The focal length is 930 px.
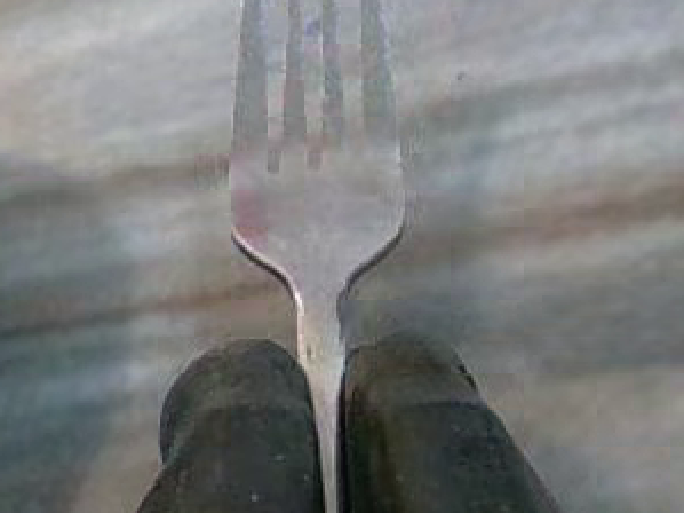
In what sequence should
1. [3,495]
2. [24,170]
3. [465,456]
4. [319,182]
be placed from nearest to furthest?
[465,456] < [3,495] < [319,182] < [24,170]

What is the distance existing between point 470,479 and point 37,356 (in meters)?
0.085

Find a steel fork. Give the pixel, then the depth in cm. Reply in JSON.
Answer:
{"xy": [314, 152], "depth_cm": 15.0}

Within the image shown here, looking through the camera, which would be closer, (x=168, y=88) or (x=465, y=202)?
(x=465, y=202)

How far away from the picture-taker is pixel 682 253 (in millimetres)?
118

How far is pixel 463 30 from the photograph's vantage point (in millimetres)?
165

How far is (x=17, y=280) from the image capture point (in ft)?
0.490

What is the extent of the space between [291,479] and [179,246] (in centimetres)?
7.7

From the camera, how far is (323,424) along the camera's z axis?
0.111m

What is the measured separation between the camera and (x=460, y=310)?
0.120m

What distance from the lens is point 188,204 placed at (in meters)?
0.149

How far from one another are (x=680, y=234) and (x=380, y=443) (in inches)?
2.36

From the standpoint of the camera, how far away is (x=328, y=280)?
0.129m

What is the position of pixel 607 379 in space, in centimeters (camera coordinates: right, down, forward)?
(2.9, 1.4, 10.7)

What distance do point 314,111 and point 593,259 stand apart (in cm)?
5.9

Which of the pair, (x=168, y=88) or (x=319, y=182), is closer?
(x=319, y=182)

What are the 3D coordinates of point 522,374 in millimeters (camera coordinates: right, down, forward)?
(21, 14, 111)

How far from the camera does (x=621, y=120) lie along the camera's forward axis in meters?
0.138
